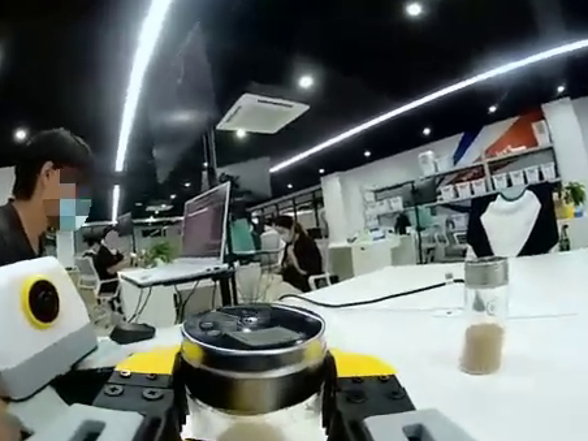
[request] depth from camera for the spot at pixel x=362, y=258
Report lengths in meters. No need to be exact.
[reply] It's roughly 3.54 meters from the lens.
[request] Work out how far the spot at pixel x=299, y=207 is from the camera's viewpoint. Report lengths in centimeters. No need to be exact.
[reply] I'd say 609 centimeters.
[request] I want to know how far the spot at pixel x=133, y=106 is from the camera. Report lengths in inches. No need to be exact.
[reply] About 95 inches.
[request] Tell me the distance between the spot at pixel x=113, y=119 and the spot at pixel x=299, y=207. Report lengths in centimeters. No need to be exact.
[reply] About 418 centimeters apart.
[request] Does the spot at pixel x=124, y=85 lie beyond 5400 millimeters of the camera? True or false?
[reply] False.
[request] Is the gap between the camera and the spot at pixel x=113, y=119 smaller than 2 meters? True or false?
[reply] False.
